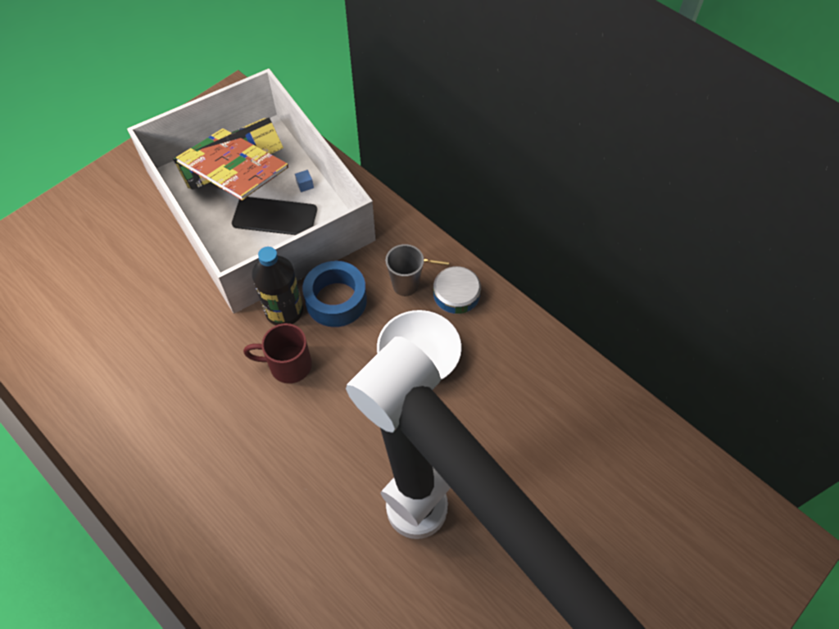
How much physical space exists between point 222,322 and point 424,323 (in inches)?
14.27

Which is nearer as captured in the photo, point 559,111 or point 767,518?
point 767,518

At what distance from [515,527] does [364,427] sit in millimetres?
529

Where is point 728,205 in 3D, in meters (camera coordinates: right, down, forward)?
(0.551, -0.193, 1.346)

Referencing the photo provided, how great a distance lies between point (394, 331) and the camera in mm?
1327

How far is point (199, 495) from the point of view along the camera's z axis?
1198 millimetres

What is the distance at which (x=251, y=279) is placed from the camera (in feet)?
4.322

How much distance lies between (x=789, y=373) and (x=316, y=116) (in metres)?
1.868

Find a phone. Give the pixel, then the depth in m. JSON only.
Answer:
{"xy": [274, 215], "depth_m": 1.463}

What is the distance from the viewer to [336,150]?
1.563 metres

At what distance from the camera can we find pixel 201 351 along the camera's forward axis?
132.6cm

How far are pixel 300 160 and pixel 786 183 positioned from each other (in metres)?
0.903

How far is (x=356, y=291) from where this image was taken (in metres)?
1.333

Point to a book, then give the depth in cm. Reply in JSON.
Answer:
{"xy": [233, 165], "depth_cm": 140.6}

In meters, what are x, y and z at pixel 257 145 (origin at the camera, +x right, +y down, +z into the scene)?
(-0.316, -0.330, 1.475)

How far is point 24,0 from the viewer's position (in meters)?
3.075

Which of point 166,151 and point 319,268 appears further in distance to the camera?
point 166,151

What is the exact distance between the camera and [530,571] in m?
0.758

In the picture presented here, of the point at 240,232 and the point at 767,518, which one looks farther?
the point at 240,232
